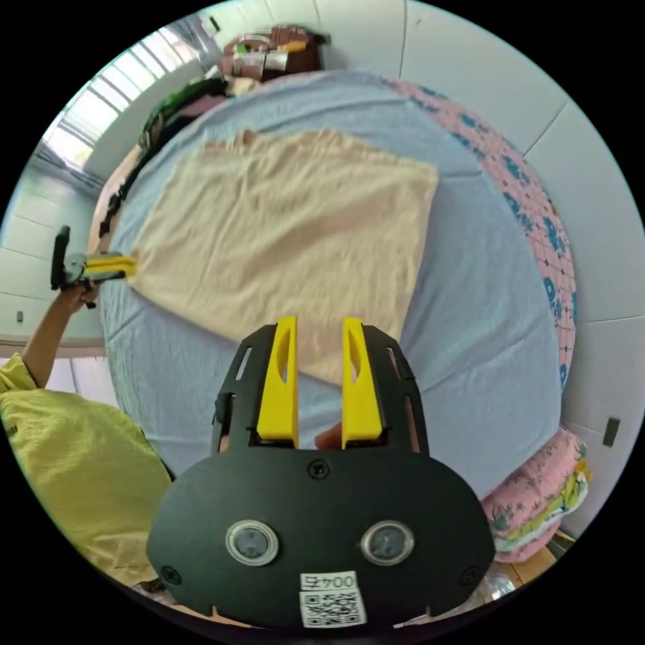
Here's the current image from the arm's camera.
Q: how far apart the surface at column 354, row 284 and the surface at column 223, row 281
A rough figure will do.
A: 7 inches
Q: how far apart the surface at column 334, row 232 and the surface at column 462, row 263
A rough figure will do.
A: 7 inches
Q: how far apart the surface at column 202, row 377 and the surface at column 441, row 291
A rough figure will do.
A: 13 inches
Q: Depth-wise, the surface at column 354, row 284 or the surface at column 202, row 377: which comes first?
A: The surface at column 354, row 284
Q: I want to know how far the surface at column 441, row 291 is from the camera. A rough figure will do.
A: 8 inches
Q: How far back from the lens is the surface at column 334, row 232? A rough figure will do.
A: 8 inches
